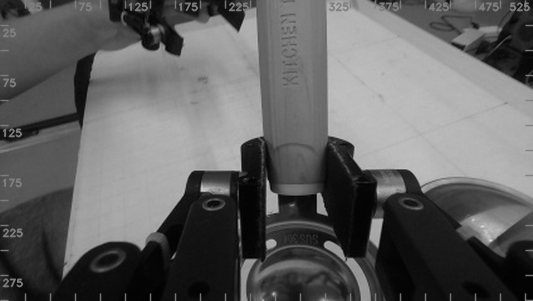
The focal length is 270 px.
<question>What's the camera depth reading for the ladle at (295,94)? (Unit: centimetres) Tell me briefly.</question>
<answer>Estimated at 9.5 cm.</answer>
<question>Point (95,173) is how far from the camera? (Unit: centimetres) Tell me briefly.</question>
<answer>It's 30.0 cm away.</answer>
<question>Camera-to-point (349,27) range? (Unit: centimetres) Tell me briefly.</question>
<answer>Roughly 49.6 cm from the viewpoint.</answer>
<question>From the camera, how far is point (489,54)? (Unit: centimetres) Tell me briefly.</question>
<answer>140.9 cm or so.</answer>
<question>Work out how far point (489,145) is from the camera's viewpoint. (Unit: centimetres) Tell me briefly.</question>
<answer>It's 28.7 cm away.</answer>
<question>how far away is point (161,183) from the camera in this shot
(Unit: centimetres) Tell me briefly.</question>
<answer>The camera is 28.3 cm from point (161,183).</answer>
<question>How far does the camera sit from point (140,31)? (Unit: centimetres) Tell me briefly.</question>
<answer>Close to 25.7 cm.</answer>
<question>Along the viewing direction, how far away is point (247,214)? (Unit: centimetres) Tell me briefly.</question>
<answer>The camera is 7.5 cm from point (247,214).</answer>
